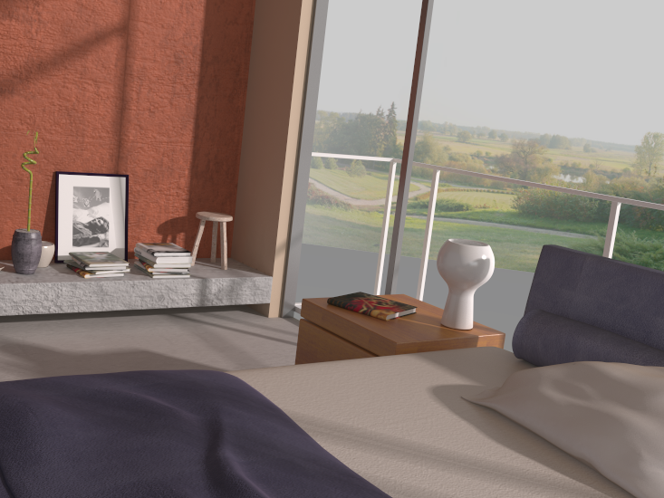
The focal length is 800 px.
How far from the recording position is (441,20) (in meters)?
21.1

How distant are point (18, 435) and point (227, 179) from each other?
389 centimetres

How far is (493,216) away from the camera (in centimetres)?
2182

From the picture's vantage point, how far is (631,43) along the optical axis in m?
20.8

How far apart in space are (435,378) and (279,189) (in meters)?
2.73

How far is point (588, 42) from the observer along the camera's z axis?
20923 millimetres

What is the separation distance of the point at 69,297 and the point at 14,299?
298mm

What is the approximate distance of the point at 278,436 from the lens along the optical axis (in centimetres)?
189

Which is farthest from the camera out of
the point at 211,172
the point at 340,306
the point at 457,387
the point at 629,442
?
the point at 211,172

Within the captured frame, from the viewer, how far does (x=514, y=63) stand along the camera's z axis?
21141 millimetres

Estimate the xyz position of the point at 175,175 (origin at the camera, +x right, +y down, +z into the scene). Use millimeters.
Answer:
(-1033, -487, 5240)

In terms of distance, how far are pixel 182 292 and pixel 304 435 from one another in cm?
296

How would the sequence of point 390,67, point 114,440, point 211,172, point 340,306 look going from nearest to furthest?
point 114,440 < point 340,306 < point 211,172 < point 390,67

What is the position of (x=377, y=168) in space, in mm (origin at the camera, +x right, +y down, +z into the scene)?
(1223, -2179, 21842)

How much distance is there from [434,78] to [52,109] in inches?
694

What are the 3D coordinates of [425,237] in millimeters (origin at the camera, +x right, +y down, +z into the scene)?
(606, -75, 5270)

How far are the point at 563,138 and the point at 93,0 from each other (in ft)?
60.1

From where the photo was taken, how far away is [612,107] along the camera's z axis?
69.4 feet

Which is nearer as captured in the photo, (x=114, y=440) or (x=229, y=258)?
(x=114, y=440)

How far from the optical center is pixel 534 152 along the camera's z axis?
21462 millimetres

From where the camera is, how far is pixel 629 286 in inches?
106

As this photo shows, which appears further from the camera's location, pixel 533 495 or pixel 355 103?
pixel 355 103
